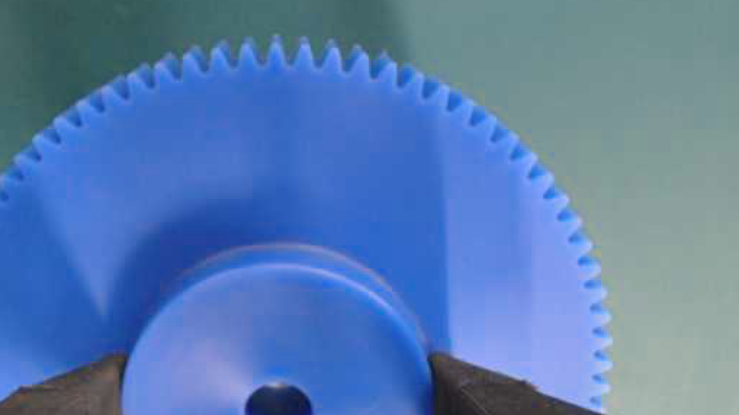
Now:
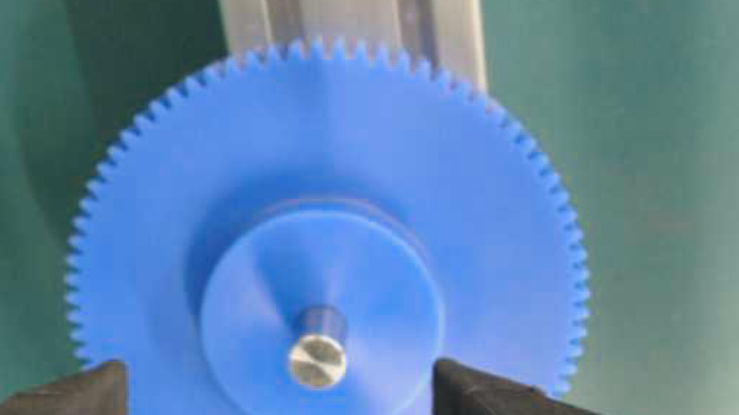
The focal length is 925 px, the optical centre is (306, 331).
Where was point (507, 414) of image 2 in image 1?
on the gripper
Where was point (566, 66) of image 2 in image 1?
out of view
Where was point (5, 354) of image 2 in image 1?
out of view
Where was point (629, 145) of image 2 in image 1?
out of view
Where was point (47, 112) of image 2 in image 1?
out of view
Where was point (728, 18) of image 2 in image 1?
out of view
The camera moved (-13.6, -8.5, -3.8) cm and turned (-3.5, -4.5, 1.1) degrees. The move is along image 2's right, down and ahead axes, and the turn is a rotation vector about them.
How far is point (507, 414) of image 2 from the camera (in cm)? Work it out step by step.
Match in image 1: it moves with the camera, so can't triangulate
Depth by eye ≈ 12.4 cm
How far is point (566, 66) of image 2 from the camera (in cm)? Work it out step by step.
Match in image 1: out of view, so can't triangulate
Depth by eye ≈ 24.8 cm
